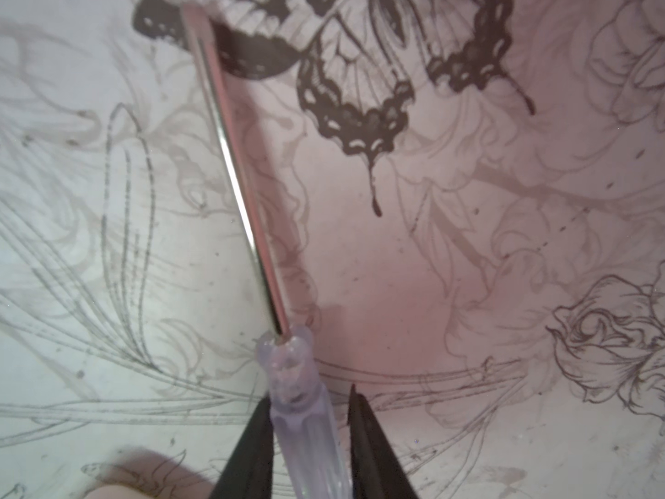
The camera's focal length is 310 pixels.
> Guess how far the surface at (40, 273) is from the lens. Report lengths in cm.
Approx. 6.9 cm.
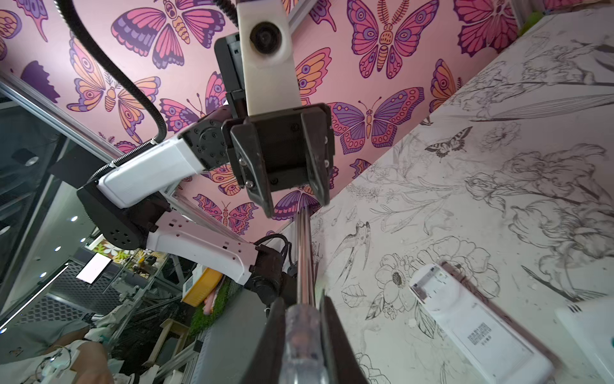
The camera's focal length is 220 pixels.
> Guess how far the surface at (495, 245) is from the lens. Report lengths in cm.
Approx. 28.8 cm.
